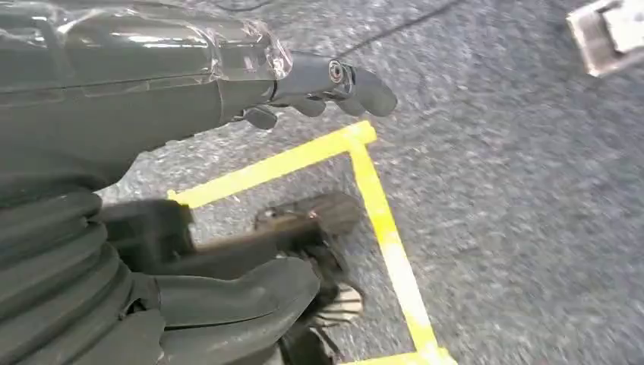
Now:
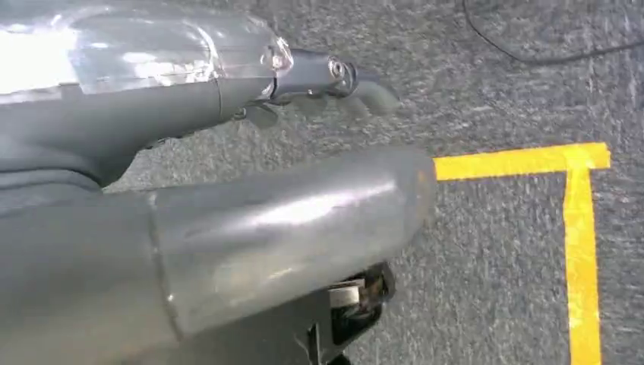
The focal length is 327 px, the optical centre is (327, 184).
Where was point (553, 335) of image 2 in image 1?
[516, 303]
